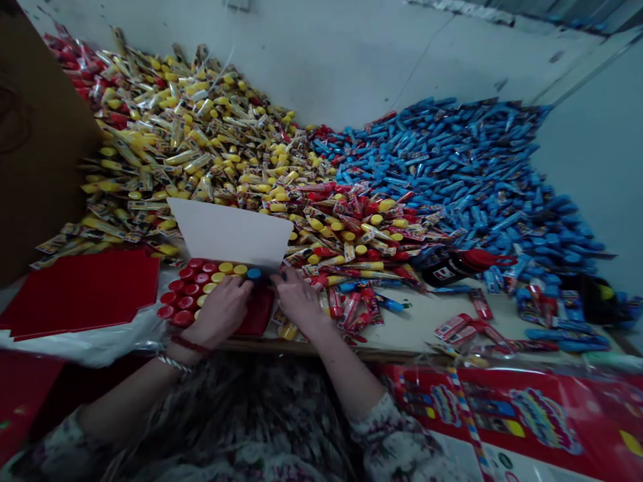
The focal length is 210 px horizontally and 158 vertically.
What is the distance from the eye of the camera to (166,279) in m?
0.45

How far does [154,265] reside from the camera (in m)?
0.42

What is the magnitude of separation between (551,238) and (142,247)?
1.19 metres

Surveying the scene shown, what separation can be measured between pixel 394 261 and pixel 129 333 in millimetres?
613

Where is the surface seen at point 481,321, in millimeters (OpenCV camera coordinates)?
(378, 258, 554)

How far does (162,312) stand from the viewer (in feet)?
1.00

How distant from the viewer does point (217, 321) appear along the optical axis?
0.26 meters

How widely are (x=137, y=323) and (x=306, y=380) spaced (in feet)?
1.21

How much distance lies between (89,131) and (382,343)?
0.98m

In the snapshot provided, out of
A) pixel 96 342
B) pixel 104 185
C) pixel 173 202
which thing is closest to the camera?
pixel 173 202

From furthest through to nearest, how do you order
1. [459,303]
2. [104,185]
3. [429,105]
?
[429,105] → [459,303] → [104,185]

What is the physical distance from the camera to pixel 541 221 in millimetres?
825

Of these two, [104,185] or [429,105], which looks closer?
[104,185]

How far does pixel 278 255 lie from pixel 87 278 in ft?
1.49

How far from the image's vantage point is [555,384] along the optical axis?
227 millimetres

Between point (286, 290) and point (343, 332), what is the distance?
0.21 metres

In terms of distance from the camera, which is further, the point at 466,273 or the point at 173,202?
the point at 466,273

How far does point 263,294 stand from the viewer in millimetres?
432

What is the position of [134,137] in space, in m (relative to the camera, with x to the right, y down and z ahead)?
(-0.548, -0.402, 0.550)

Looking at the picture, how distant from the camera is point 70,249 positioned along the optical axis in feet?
1.32

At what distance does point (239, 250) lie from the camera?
1.196 feet

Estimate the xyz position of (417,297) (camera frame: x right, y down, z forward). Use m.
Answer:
(0.245, 0.199, 0.585)
